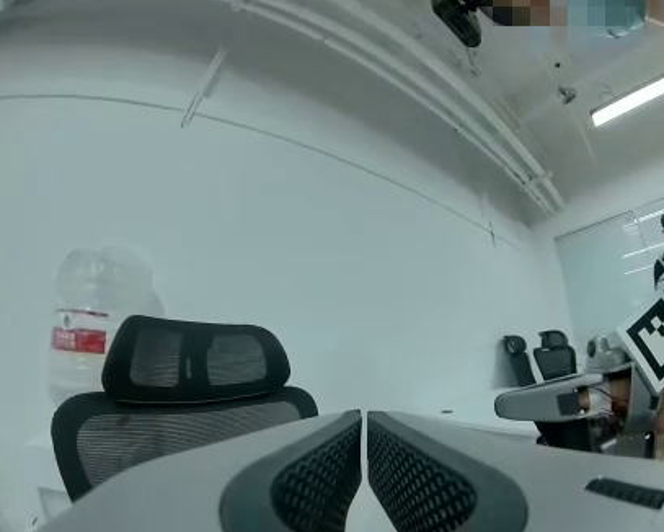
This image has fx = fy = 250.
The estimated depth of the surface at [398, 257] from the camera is 1.39 metres.
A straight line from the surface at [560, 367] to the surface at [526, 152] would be 2.02 metres long.
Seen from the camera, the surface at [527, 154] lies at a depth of 1.85 metres.
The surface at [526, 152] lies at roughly 1.84 metres from the camera.
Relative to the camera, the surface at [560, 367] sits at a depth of 1.47 metres.
